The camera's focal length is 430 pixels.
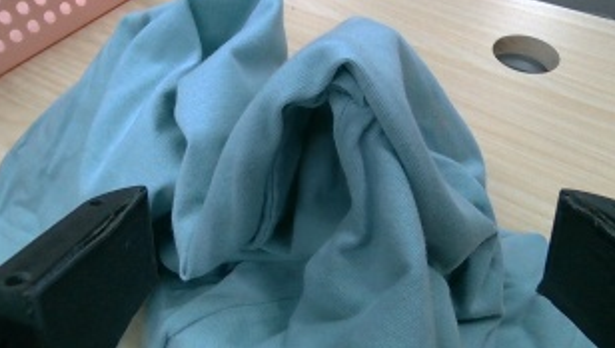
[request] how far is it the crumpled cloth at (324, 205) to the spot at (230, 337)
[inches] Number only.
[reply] 2.4
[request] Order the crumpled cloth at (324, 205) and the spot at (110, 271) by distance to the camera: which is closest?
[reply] spot at (110, 271)
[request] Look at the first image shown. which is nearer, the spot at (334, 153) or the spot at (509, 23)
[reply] spot at (334, 153)
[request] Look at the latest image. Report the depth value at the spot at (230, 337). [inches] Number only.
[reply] 6.2
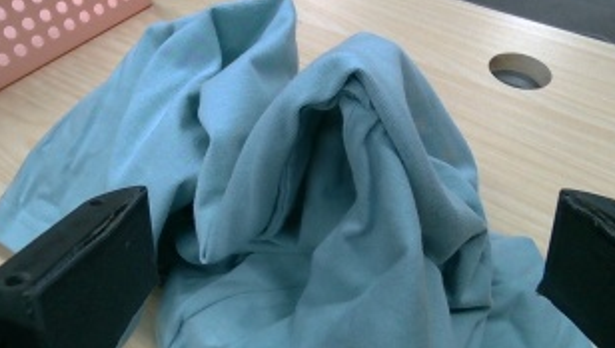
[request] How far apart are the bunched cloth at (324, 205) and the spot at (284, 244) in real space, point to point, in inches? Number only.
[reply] 1.1
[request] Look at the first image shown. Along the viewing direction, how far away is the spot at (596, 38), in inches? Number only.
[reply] 13.8
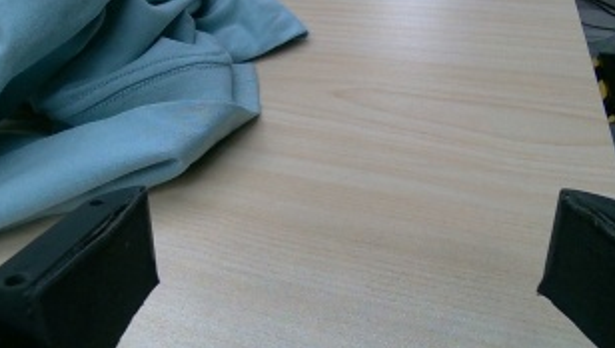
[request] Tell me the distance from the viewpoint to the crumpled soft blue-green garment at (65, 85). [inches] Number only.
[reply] 7.3
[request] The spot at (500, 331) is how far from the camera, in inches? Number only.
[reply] 5.3
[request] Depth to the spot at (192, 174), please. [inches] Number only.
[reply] 7.6
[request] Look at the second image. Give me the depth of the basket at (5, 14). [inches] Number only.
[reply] 12.4
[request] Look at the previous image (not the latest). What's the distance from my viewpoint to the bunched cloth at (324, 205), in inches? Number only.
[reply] 6.6
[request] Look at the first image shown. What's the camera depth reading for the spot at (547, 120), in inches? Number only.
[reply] 11.5
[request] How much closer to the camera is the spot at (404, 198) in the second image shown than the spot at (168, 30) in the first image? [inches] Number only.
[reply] 1.6
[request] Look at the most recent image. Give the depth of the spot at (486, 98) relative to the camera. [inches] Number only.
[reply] 8.6
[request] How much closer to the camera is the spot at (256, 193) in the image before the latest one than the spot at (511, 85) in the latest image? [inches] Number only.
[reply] 3.2
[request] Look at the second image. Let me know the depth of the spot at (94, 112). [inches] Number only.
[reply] 8.7
